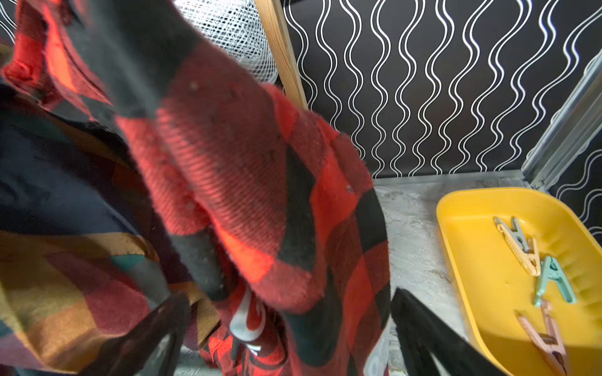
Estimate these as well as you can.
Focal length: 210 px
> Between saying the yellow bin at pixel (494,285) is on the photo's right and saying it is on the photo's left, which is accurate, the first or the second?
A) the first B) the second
A)
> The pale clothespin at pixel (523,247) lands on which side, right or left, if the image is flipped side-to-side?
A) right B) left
B)
